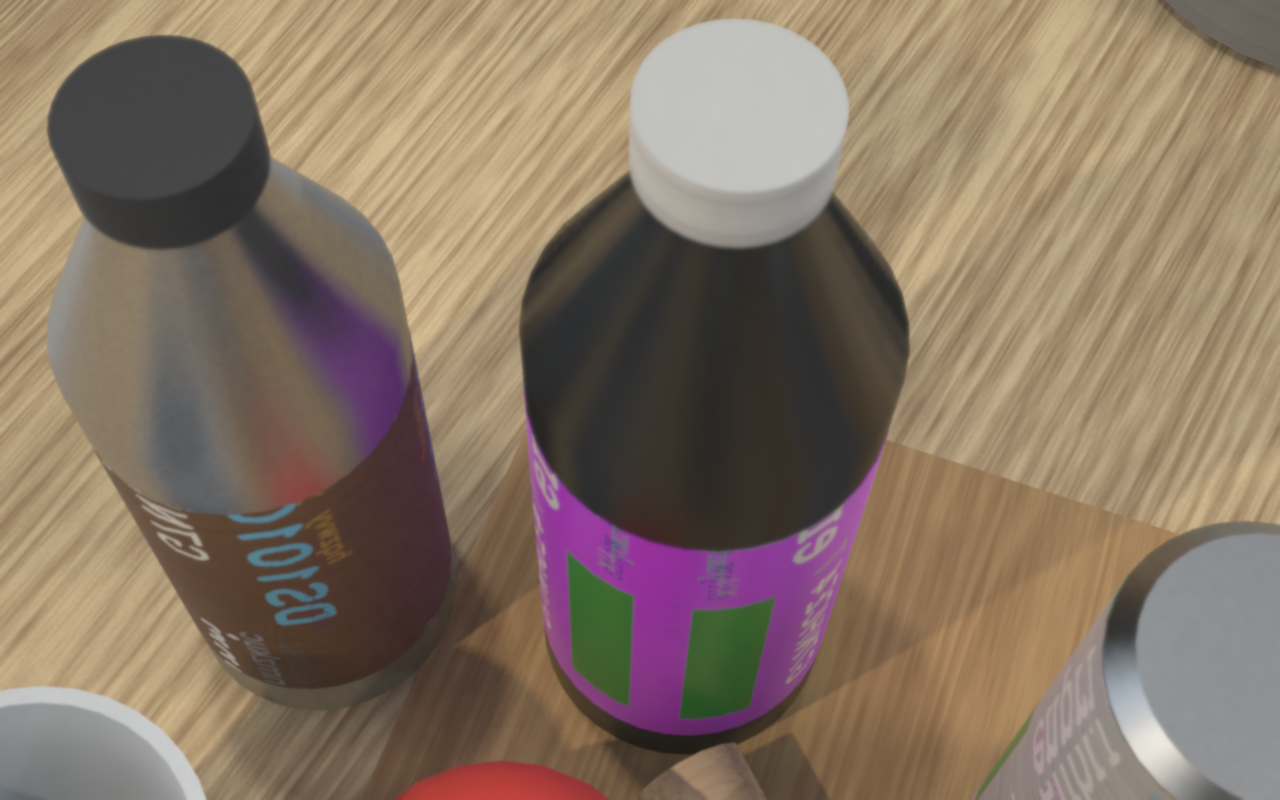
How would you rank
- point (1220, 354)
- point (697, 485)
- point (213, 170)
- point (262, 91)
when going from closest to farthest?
1. point (213, 170)
2. point (697, 485)
3. point (1220, 354)
4. point (262, 91)

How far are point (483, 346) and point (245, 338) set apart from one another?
17.2 centimetres

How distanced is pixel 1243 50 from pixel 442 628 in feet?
0.920

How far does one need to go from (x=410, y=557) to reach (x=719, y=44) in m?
0.151

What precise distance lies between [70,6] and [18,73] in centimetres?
2.7

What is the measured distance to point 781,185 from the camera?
0.743 ft

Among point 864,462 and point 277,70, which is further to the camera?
point 277,70

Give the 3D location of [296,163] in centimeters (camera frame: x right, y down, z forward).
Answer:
(-9.4, -6.5, 46.6)

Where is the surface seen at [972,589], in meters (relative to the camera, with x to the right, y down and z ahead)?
(0.080, 0.046, 0.409)

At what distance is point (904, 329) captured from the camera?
28.2 cm

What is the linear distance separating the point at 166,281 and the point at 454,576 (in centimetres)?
15.7

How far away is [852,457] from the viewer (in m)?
0.273

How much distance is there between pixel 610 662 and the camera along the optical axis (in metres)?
0.348

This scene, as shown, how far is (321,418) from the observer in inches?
11.15

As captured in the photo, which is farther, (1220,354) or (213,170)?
(1220,354)

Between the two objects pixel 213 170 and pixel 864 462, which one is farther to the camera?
pixel 864 462

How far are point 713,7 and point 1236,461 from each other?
7.68 inches

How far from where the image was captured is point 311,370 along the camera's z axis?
278 millimetres

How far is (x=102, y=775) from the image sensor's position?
32.5 centimetres

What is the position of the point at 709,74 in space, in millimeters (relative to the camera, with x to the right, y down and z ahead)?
(10, -45, 235)

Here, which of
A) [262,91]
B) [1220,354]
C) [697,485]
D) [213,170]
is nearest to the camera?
[213,170]

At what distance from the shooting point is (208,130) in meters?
0.246

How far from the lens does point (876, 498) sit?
1.379 ft
